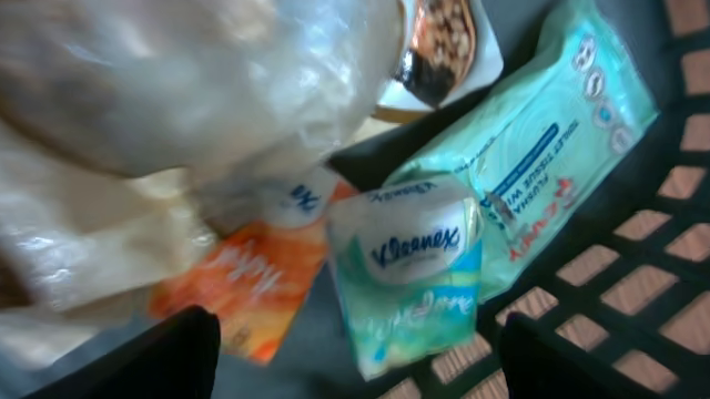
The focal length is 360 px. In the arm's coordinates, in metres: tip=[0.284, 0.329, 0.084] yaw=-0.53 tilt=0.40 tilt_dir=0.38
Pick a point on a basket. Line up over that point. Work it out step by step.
Basket: pixel (621, 277)
Going straight down, the gripper lands at: (332, 286)
Gap right in the image ≈ 0.122 m
Gap up in the image ≈ -0.006 m, after correcting for the viewing angle (in raw pixels, the point is above the landing spot)
Image right, in the arm's axes = (cos(yaw), sin(yaw)) = (cos(-0.53), sin(-0.53)) = (0.863, -0.506)
Image up, in the arm's axes = (-sin(yaw), cos(yaw)) = (0.506, 0.863)
Move = gap right × image right + gap up × image up = 0.122 × (0.863, -0.506) + (-0.006) × (0.506, 0.863) = (0.102, -0.067) m
New position = tip + move = (0.284, 0.329) + (0.102, -0.067) = (0.386, 0.262) m
Length of the move = √(0.102² + (-0.067)²) = 0.122 m
Lined up to begin with (within 0.02 m)? 0.122 ≥ 0.02, so no
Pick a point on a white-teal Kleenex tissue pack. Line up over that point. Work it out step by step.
White-teal Kleenex tissue pack: pixel (411, 277)
Going straight down, the gripper lands at: (332, 286)
Gap right in the image ≈ 0.026 m
Gap up in the image ≈ 0.004 m
Image right, in the arm's axes = (cos(yaw), sin(yaw)) = (cos(-0.53), sin(-0.53)) = (0.863, -0.506)
Image up, in the arm's axes = (-sin(yaw), cos(yaw)) = (0.506, 0.863)
Move = gap right × image right + gap up × image up = 0.026 × (0.863, -0.506) + 0.004 × (0.506, 0.863) = (0.024, -0.010) m
New position = tip + move = (0.284, 0.329) + (0.024, -0.010) = (0.308, 0.319) m
Length of the move = √(0.024² + (-0.010)²) = 0.026 m
Lined up to begin with (within 0.02 m)? 0.026 ≥ 0.02, so no
